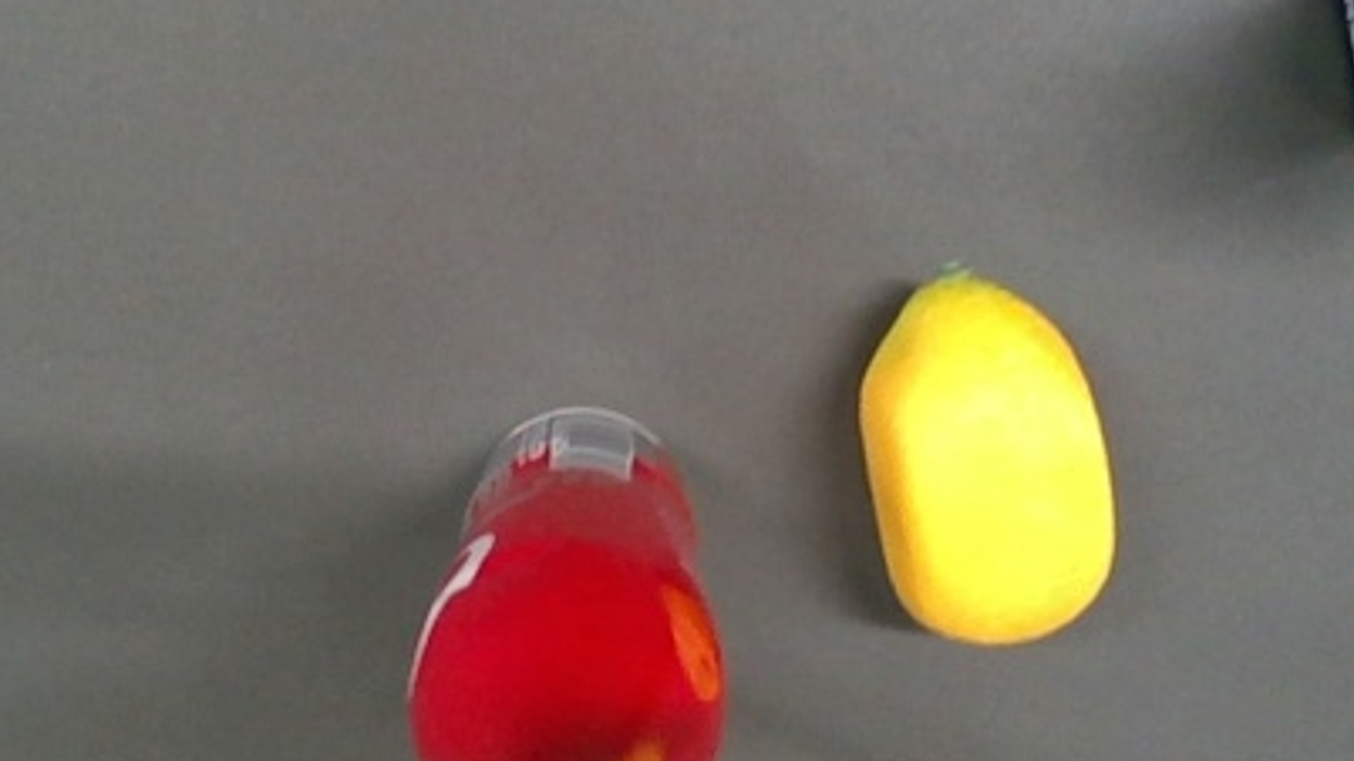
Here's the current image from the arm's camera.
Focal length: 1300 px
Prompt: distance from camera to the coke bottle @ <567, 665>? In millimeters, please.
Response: 186 mm

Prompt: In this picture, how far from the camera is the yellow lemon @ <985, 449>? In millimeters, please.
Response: 268 mm

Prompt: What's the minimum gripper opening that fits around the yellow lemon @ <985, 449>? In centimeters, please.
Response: 4.9 cm

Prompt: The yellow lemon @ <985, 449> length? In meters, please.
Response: 0.081 m

